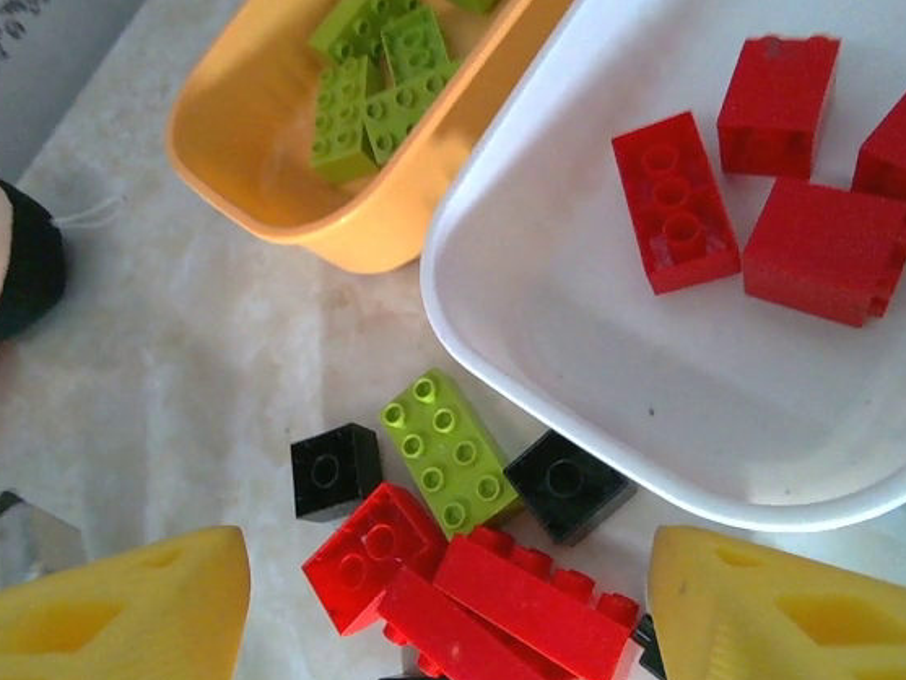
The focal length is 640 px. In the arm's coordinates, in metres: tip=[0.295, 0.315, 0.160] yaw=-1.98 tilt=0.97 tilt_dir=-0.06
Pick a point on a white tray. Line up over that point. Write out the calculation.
White tray: at (609, 392)
Spot straight below the gripper: (628, 589)
Offset right in the picture ≈ -0.003 m
Offset up in the picture ≈ 0.070 m
Picture right, in the arm's axes = (cos(yaw), sin(yaw)) = (cos(-1.98), sin(-1.98)) = (-0.398, -0.917)
Picture up, in the arm's axes = (-sin(yaw), cos(yaw)) = (0.917, -0.398)
Move = offset right × picture right + offset up × picture up = -0.003 × (-0.398, -0.917) + 0.070 × (0.917, -0.398) = (0.065, -0.025) m
New position = tip + move = (0.295, 0.315) + (0.065, -0.025) = (0.360, 0.290) m
Distance to move = √(0.065² + (-0.025)²) = 0.070 m
Already lined up (within 0.02 m)? 0.070 ≥ 0.02, so no
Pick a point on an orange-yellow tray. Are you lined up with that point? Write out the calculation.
Orange-yellow tray: at (251, 132)
Spot straight below the gripper: (628, 589)
Offset right in the picture ≈ -0.179 m
Offset up in the picture ≈ 0.242 m
Picture right, in the arm's axes = (cos(yaw), sin(yaw)) = (cos(-1.98), sin(-1.98)) = (-0.398, -0.917)
Picture up, in the arm's axes = (-sin(yaw), cos(yaw)) = (0.917, -0.398)
Move = offset right × picture right + offset up × picture up = -0.179 × (-0.398, -0.917) + 0.242 × (0.917, -0.398) = (0.293, 0.068) m
New position = tip + move = (0.295, 0.315) + (0.293, 0.068) = (0.588, 0.383) m
Distance to move = √(0.293² + 0.068²) = 0.301 m
Lined up (within 0.02 m)? 0.301 ≥ 0.02, so no
